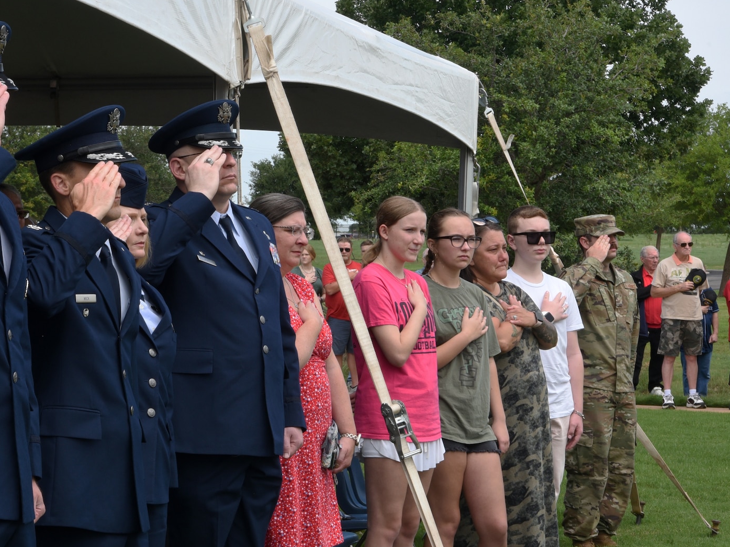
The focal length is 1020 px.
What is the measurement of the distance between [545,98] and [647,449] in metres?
13.9

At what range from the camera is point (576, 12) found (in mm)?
21603

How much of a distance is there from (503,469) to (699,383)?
30.5 feet

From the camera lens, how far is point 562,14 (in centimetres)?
2138

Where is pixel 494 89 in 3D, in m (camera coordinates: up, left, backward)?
(3.64, -2.56, -20.36)

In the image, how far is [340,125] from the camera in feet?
21.6

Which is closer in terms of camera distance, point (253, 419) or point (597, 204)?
point (253, 419)

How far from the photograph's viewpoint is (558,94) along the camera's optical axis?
19603 mm

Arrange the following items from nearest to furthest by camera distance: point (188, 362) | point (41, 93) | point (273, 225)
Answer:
point (188, 362), point (273, 225), point (41, 93)

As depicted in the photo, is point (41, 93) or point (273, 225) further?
point (41, 93)

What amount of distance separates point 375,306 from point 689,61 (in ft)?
92.3

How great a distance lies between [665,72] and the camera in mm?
30014

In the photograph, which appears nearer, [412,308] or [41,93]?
[412,308]

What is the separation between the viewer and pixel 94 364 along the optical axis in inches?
107

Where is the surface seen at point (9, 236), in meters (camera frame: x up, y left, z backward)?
(0.09, 0.86, -2.44)

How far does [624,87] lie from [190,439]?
18134 mm

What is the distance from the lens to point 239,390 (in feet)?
11.2

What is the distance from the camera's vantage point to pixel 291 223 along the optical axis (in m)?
4.16

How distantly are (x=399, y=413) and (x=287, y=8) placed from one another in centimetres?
165

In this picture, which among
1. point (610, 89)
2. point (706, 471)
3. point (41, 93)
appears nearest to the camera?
point (41, 93)

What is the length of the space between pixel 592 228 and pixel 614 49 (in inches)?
863

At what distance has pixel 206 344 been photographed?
11.2 ft

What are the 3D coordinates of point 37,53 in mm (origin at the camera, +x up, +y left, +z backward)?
(1117, 1654, -5089)
